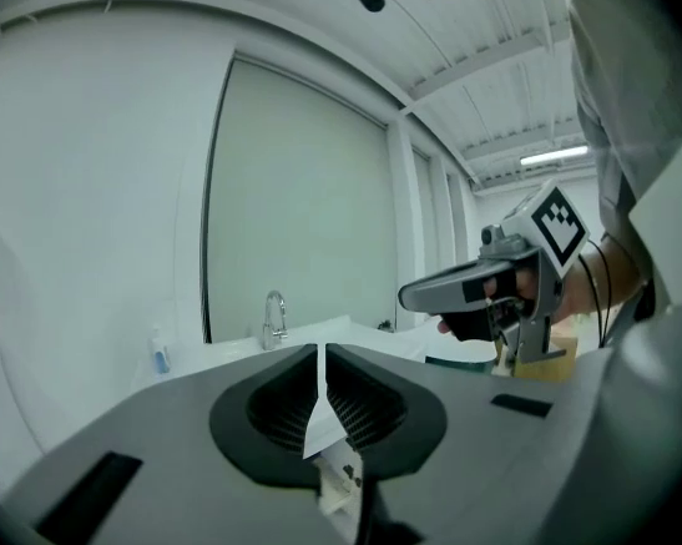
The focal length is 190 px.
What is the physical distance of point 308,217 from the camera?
109.4 centimetres

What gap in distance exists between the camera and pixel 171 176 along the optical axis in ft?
1.638

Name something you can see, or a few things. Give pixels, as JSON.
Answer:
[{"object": "faucet", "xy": [276, 314]}]

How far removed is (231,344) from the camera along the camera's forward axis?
673 mm

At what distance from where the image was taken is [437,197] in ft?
7.818

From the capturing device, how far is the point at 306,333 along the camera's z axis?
902mm

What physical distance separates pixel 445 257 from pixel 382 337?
6.557 feet

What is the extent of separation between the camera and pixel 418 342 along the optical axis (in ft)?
2.588

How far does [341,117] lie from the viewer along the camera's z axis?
128.9 centimetres

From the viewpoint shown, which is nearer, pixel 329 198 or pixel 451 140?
pixel 329 198

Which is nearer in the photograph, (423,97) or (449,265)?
(423,97)

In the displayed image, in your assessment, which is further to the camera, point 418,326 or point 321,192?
point 418,326

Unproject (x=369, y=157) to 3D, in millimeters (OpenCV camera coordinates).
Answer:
(273, -1018, 1509)

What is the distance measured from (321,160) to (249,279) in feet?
3.007

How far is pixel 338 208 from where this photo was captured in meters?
1.256

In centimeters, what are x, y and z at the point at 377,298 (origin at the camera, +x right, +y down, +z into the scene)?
(29.7, 21.6, 154.3)

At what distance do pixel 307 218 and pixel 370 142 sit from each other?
1.114 metres

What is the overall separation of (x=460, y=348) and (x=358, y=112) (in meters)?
2.039
